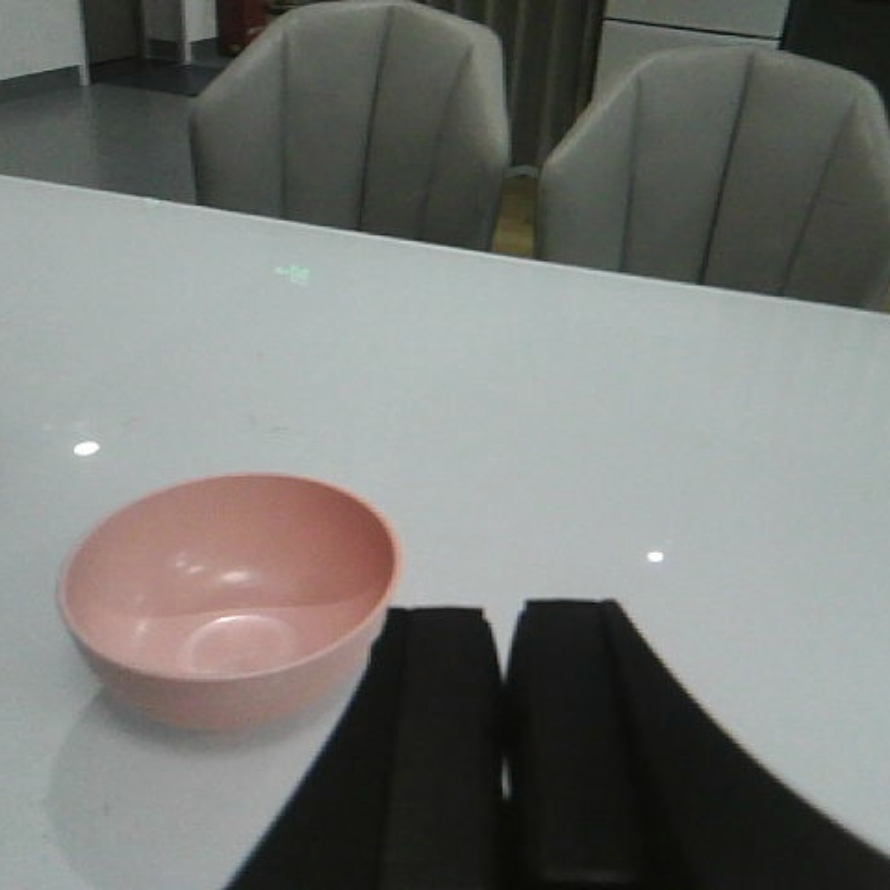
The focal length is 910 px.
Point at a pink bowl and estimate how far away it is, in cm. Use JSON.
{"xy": [225, 597], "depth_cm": 42.7}
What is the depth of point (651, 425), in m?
0.635
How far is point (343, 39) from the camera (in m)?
1.352
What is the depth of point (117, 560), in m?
0.399
